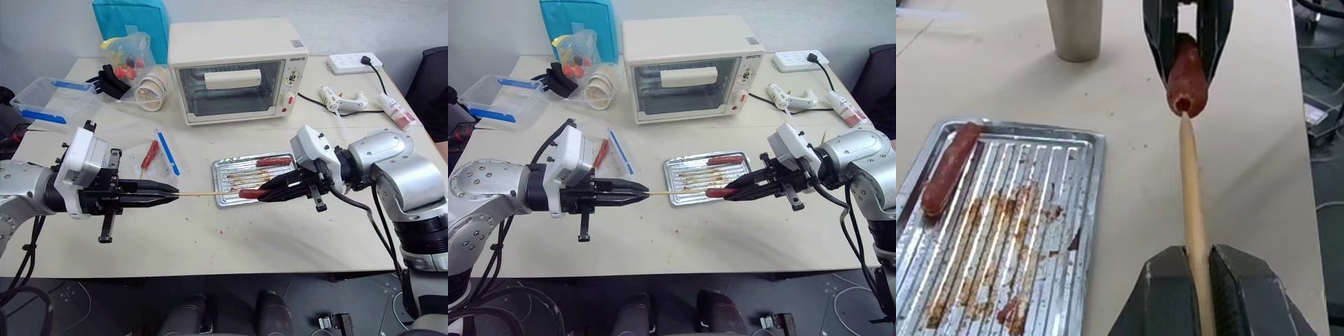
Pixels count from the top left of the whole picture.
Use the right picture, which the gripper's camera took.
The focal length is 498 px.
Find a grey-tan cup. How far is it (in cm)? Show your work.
Position in the image: (1074, 11)
Edge pixels: (1050, 13), (1101, 5)
Apparent size = sqrt((1101 - 1050)^2 + (13 - 5)^2) = 52 px
Actual size: about 4.9 cm
Distance = focal length * actual size / apparent size = 498 * 4.9 / 52 = 46.9 cm
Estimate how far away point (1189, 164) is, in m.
0.15
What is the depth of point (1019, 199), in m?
0.35
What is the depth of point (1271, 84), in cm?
47.2
